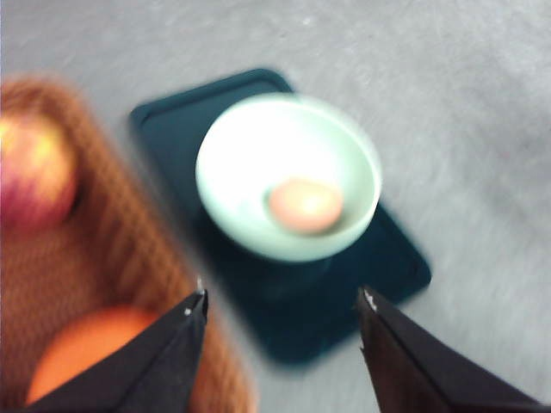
From the lens, the spot at pixel column 112, row 181 is about 259 millimeters away.
The depth of the spot at pixel column 379, row 334 is 103 millimeters.
Judging by eye, the spot at pixel column 203, row 278 is 300 millimeters from the camera.
The z-distance from the camera to the spot at pixel column 254, row 144 is 334 millimeters.
